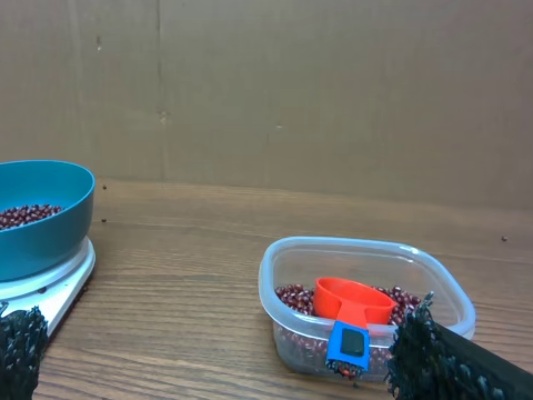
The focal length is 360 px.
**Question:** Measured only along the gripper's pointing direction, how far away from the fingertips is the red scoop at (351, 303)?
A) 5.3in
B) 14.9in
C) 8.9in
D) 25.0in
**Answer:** A)

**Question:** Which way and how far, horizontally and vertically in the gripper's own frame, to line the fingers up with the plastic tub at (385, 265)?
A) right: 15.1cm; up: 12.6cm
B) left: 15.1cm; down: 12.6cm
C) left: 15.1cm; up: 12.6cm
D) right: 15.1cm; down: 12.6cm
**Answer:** D)

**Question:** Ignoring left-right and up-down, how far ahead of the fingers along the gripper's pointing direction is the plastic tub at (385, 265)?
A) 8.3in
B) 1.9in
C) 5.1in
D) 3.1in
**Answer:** A)

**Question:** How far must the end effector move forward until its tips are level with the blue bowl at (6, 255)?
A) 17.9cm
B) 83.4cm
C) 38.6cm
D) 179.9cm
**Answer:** A)

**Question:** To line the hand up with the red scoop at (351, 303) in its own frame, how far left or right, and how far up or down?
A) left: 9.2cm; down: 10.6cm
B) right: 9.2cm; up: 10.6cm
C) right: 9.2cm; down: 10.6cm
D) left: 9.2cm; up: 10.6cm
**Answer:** C)

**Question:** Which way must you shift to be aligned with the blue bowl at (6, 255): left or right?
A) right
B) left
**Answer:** B)

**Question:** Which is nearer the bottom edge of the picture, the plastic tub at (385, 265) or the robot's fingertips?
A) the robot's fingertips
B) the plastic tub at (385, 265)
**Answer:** A)

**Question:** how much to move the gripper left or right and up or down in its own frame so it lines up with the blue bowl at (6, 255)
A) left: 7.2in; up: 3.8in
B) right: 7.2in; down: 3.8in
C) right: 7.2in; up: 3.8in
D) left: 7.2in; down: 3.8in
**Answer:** D)

